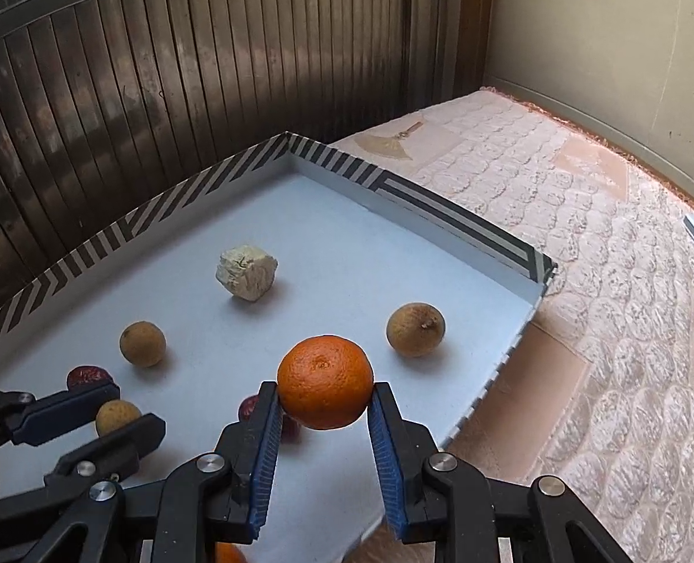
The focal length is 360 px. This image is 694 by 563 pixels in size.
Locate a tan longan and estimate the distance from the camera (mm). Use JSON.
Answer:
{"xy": [117, 417], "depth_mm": 119}

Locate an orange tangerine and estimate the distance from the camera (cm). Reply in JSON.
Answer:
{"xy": [326, 382], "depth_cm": 10.3}

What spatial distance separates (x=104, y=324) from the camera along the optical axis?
0.603 ft

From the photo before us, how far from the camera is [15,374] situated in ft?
0.504

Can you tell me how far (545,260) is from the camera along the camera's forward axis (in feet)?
0.596

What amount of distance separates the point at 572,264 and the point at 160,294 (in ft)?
0.935

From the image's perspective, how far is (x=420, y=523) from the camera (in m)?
0.061

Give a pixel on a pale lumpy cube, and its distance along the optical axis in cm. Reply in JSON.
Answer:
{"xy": [246, 273], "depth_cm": 18.2}

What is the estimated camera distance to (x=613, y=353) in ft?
0.591

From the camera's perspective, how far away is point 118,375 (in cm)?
16.2

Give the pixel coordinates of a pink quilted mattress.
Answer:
[639, 355]

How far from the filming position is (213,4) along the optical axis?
26.4 cm

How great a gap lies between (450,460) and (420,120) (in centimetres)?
39.2

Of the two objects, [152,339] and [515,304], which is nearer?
[152,339]

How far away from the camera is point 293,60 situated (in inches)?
14.87

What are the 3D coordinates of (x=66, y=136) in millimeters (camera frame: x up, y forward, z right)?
(133, 227, -239)

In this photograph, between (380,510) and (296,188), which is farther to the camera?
(296,188)

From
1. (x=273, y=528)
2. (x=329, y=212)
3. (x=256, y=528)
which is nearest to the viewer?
(x=256, y=528)

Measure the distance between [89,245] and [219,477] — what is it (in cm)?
19.0

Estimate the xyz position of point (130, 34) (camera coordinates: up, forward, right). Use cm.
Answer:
(22.4, 22.3, -18.3)

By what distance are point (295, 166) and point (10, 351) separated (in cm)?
25.9
